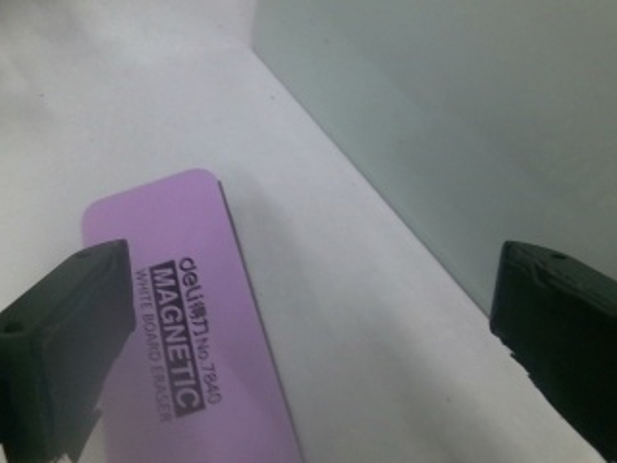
Query: Can you see whether the eraser at (187, 355) or pixel (176, 195) is farther from the camera?
1. pixel (176, 195)
2. the eraser at (187, 355)
Result: 1.
Query: If you stretched a string from the eraser at (187, 355) straight to pixel (176, 195), how long would it be?
1. 5.5 centimeters
2. 2.8 centimeters
Result: 1.
Query: Pixel (120, 408) or pixel (278, 274): which one is farther away from the camera?
1. pixel (120, 408)
2. pixel (278, 274)
Result: 2.
Query: Could you work out the distance between pixel (373, 107) and pixel (278, 435)?
1. 24.4 centimeters
2. 11.6 centimeters
3. 108.3 centimeters
4. 51.4 centimeters
Result: 2.
Query: Pixel (278, 435) closer than 5.1 centimeters to the lens?
1. No
2. Yes
Result: 1.
